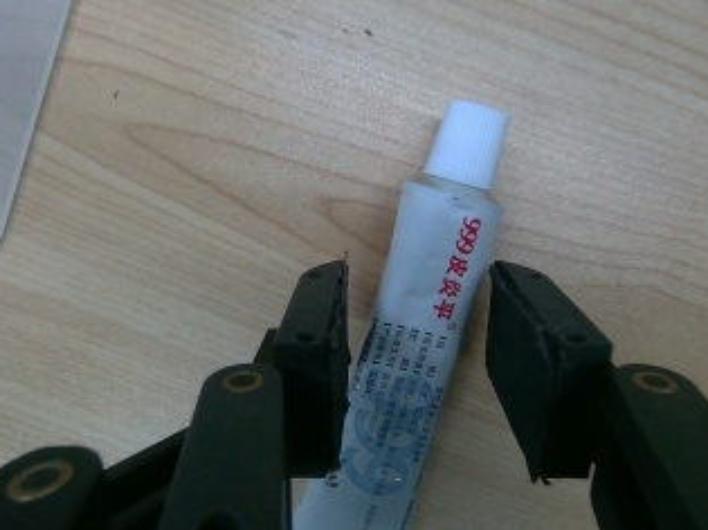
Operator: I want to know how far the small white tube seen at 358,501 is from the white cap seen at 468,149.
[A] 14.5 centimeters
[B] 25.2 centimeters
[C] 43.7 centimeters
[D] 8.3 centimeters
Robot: [D]
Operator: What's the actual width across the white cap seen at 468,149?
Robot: 1.3 centimeters
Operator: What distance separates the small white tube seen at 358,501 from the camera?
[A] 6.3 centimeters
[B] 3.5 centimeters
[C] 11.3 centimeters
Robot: [C]
